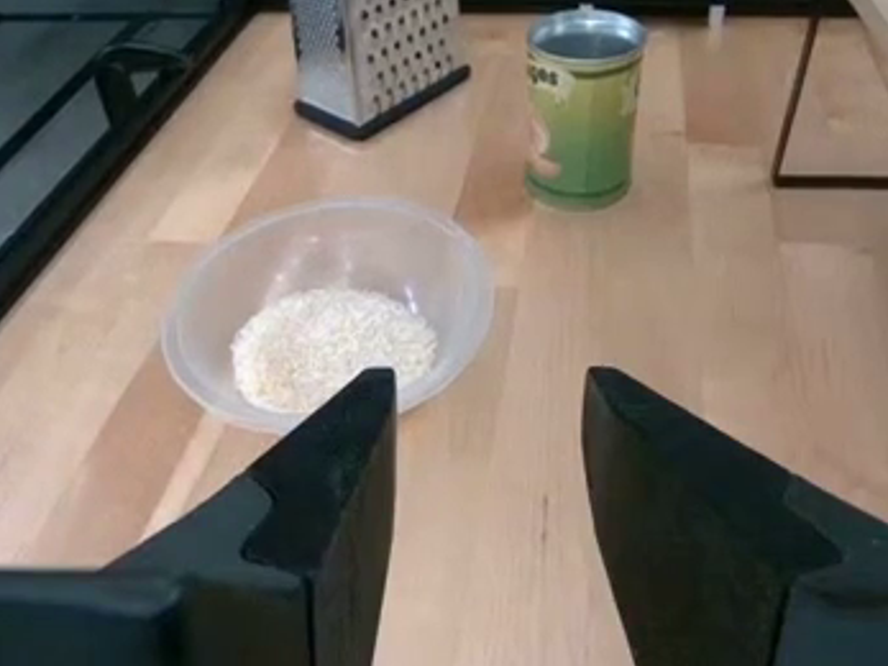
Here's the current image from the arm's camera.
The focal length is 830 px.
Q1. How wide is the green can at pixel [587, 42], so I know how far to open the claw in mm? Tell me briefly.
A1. The real width of the green can at pixel [587, 42] is roughly 60 mm.

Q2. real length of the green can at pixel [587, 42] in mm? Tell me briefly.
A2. The length of the green can at pixel [587, 42] is about 119 mm.

